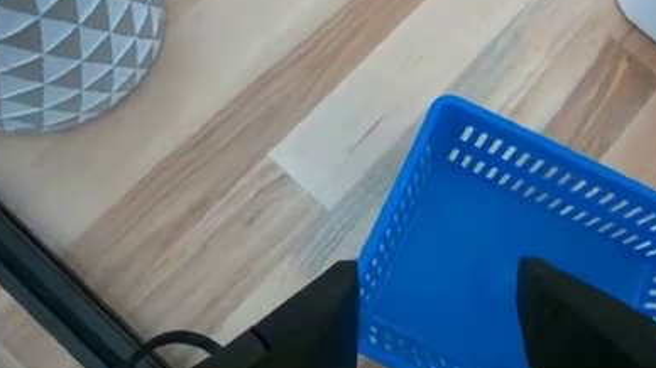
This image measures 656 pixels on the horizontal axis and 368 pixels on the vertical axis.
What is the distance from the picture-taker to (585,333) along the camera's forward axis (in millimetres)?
72

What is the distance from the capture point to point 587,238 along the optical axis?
0.894 ft

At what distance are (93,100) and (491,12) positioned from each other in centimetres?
21.3

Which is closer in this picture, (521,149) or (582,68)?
(521,149)

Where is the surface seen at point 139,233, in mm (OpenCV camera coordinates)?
(-91, 25, 279)

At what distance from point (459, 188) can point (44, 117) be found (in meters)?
0.199

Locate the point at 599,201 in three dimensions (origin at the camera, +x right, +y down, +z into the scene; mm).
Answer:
(127, 8, 244)

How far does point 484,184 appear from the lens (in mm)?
279

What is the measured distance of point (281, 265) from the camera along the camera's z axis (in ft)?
0.901

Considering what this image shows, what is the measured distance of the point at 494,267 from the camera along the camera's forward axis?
27.1 cm

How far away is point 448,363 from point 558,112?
5.82 inches

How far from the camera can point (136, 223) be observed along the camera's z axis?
280mm

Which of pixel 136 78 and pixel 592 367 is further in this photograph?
pixel 136 78

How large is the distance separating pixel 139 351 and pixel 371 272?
0.099 metres

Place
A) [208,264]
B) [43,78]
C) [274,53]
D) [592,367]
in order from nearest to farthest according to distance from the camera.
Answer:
[592,367] < [43,78] < [208,264] < [274,53]

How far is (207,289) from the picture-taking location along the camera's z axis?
0.894 feet

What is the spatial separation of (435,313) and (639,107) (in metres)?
0.165

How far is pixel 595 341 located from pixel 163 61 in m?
0.273

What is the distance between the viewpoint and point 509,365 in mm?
261

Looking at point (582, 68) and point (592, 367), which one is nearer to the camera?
point (592, 367)

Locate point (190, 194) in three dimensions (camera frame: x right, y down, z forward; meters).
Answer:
(-0.068, 0.006, 0.283)

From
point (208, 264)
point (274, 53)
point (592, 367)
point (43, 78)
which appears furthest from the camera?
point (274, 53)

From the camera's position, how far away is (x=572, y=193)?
24.9cm
